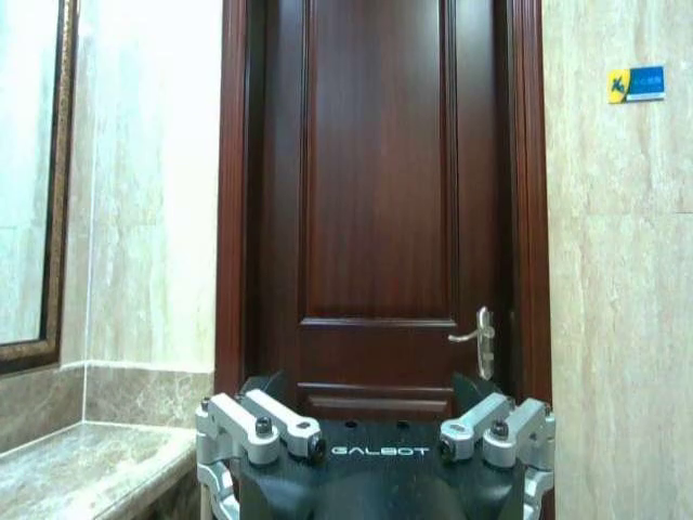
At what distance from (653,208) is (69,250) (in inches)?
56.91

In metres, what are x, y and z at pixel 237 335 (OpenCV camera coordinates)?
(-0.291, 0.137, 0.884)

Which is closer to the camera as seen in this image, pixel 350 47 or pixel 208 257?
pixel 208 257

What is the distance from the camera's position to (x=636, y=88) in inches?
33.06

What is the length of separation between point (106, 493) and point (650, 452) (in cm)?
109.7

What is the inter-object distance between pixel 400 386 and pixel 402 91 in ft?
2.017

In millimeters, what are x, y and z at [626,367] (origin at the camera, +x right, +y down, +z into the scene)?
(618, 179, 795)

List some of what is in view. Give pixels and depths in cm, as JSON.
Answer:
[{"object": "closed door", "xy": [380, 194], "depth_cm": 98.7}, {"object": "door handle", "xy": [480, 339], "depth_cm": 90.8}]

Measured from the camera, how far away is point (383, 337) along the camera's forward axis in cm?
95.3

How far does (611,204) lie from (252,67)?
3.089 feet

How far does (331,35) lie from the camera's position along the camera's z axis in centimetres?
103.8

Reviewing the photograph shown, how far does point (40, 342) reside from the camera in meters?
0.796

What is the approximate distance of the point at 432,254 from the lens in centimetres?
95.8

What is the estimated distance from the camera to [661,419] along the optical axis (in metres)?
0.780

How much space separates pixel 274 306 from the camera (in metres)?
0.989

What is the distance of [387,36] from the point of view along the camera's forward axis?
1019 millimetres

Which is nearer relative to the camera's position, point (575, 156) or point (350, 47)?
point (575, 156)

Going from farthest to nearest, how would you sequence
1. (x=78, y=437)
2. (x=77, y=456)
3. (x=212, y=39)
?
(x=212, y=39), (x=78, y=437), (x=77, y=456)
